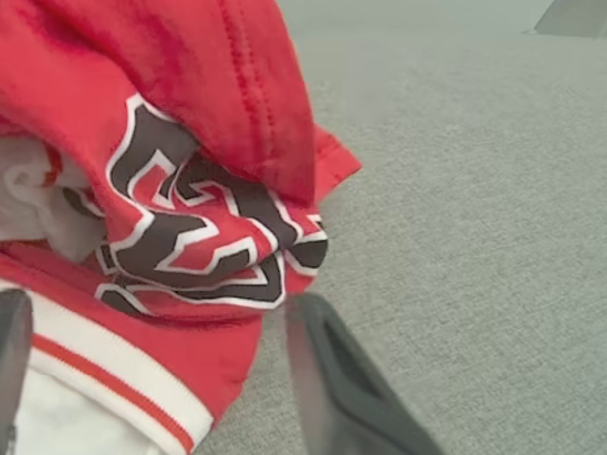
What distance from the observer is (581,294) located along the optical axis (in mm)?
304

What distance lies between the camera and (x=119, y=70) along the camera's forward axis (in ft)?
0.48

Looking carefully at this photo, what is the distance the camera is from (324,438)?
0.287 feet

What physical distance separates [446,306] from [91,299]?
145mm

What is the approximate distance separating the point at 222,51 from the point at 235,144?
0.02 m

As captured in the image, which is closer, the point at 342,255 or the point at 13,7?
the point at 13,7

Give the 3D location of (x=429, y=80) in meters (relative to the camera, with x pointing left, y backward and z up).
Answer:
(-0.070, -0.412, 0.085)

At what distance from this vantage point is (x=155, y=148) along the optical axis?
0.492 ft

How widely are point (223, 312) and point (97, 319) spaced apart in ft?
0.12

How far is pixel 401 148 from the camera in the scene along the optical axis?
1.101 feet

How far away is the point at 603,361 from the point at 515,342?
39mm

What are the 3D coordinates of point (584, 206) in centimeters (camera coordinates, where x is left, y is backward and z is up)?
(-13.5, -36.5, 0.9)

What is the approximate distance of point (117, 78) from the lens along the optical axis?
145mm

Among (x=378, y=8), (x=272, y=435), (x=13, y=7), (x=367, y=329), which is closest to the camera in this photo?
(x=13, y=7)

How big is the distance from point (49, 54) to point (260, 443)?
0.387ft

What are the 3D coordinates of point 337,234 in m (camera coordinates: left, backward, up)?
(-0.012, -0.265, -0.003)

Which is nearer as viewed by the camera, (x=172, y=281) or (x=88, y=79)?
(x=88, y=79)

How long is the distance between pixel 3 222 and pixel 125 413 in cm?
6.0

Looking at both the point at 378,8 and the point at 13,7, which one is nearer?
the point at 13,7

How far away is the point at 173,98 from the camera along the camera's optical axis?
0.16m

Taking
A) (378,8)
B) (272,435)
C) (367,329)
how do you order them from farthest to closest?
(378,8) → (367,329) → (272,435)

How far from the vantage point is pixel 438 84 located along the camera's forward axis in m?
0.41

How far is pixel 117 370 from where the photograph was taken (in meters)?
0.15
